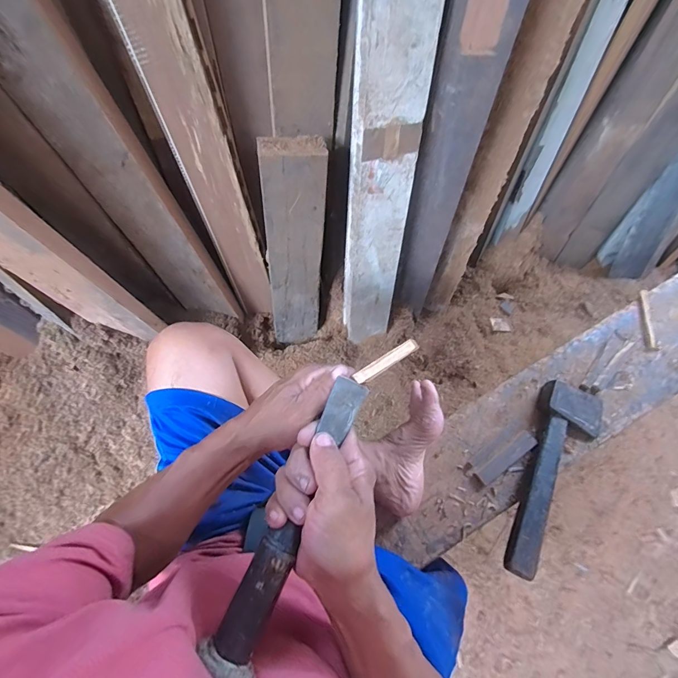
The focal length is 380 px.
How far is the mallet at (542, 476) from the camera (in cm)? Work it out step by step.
Edges: (571, 385), (529, 581)
True size ≈ 34.0 cm
Size in pixels = sqrt((571 - 529)^2 + (581 - 385)^2) = 200 px
Depth = focal length * true size / size in pixels = 380 * 34.0 / 200 = 64.6 cm
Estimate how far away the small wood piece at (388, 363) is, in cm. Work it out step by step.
Edges: (355, 381), (416, 342)
True size ≈ 6.5 cm
Size in pixels = sqrt((416 - 355)^2 + (381 - 342)^2) = 72 px
Depth = focal length * true size / size in pixels = 380 * 6.5 / 72 = 34.3 cm
